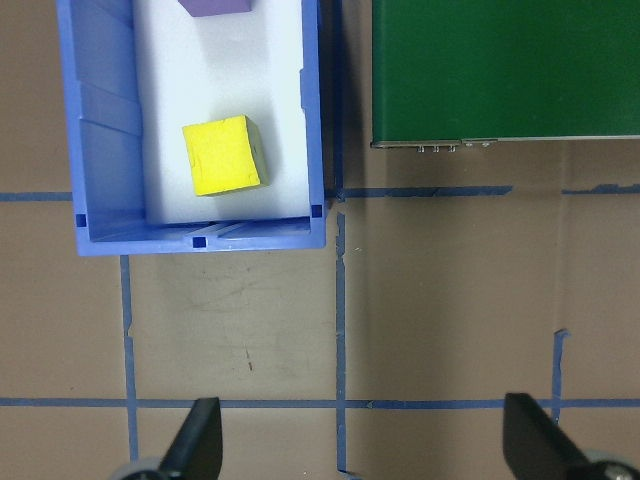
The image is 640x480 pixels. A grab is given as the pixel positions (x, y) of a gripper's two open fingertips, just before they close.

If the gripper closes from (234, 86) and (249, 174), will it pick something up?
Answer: No

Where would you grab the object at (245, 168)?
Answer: [[187, 166], [270, 151]]

